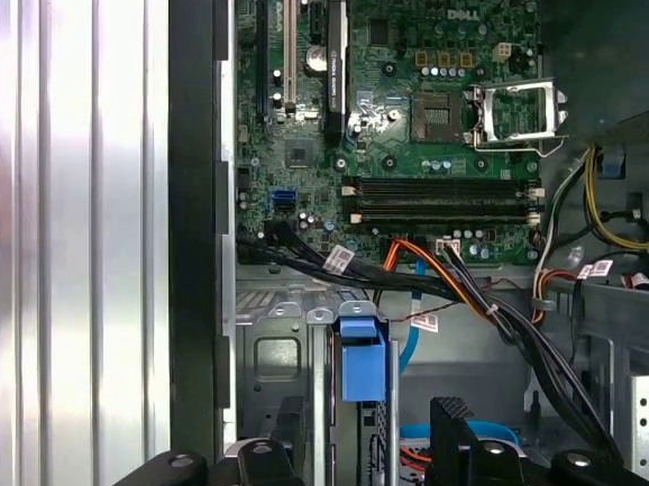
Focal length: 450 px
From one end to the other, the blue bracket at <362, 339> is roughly 4.0 cm.
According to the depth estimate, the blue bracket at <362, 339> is 21.5 cm from the camera.
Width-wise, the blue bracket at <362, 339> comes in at 2.0 cm.
